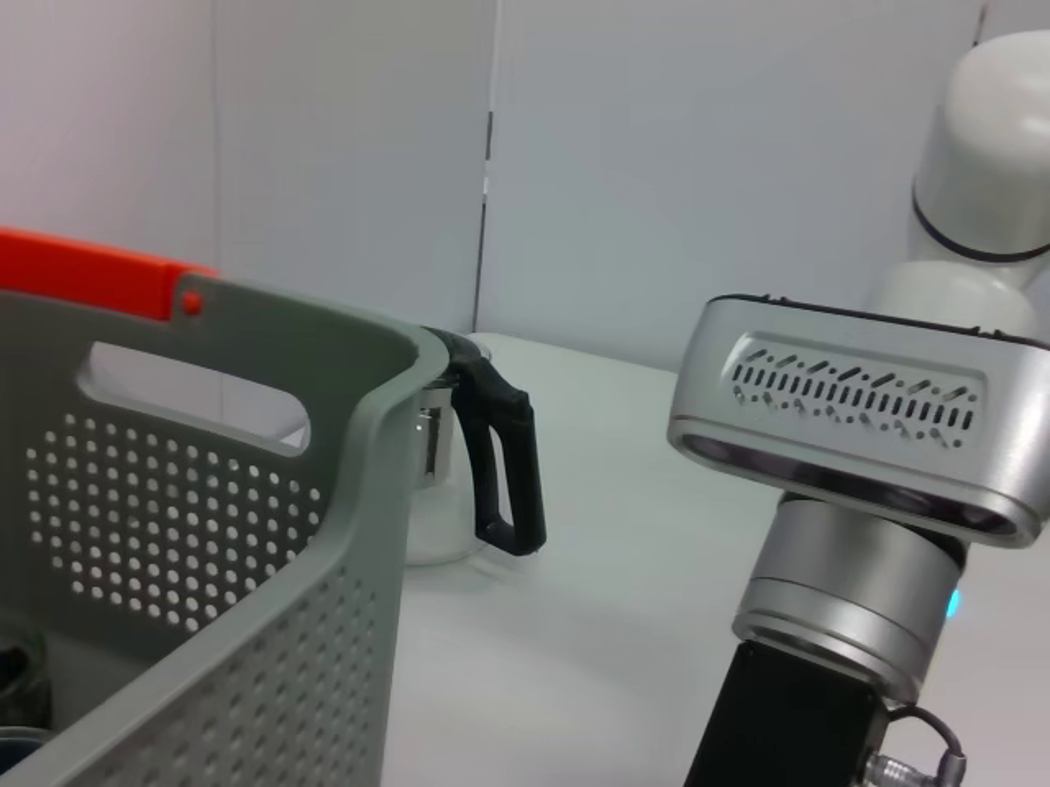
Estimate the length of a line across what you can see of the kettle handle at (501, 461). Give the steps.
True size ≈ 11.6 cm
Endpoints: (476, 348), (523, 554)
Apparent size = √((523 - 476)² + (554 - 348)²) = 211 px
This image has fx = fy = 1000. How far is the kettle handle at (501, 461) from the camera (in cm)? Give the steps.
Distance from the camera = focal length × true size / apparent size = 1000 × 11.6 / 211 = 55.0 cm
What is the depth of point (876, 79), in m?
0.792
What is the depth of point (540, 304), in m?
0.955
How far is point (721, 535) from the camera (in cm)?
63.4
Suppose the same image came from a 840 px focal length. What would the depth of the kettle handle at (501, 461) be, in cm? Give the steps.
Distance from the camera = focal length × true size / apparent size = 840 × 11.6 / 211 = 46.2 cm
